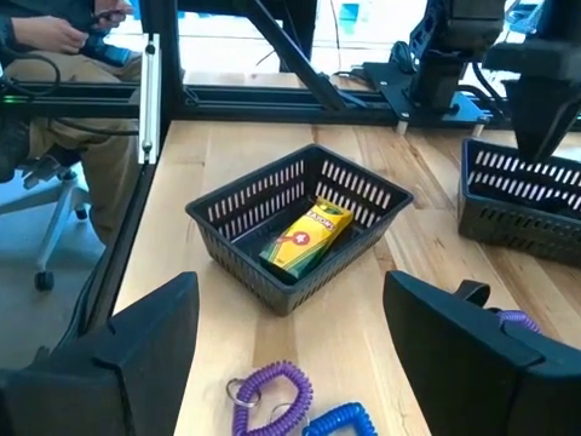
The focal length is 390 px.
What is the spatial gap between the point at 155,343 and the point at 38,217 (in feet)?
5.66

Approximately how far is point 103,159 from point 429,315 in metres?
1.06

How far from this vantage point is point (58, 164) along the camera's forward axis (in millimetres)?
1055

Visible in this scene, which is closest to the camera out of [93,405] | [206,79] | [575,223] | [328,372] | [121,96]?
[93,405]

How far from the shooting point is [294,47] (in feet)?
1.56

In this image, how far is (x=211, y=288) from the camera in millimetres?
306

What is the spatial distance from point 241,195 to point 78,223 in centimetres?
140.1

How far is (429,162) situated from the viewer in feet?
1.60

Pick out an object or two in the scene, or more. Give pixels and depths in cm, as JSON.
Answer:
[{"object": "yellow packet", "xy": [308, 233], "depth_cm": 33.7}]

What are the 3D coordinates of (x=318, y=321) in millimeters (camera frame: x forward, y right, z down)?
(294, 21, 77)

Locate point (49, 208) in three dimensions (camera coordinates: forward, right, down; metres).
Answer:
(1.529, -0.988, -0.037)

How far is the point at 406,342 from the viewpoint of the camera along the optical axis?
0.311 ft

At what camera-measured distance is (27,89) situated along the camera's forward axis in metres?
0.50

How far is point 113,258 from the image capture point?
321 mm

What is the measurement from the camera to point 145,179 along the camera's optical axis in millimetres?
408

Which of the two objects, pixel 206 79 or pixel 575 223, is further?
pixel 206 79

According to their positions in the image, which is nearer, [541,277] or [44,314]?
[541,277]
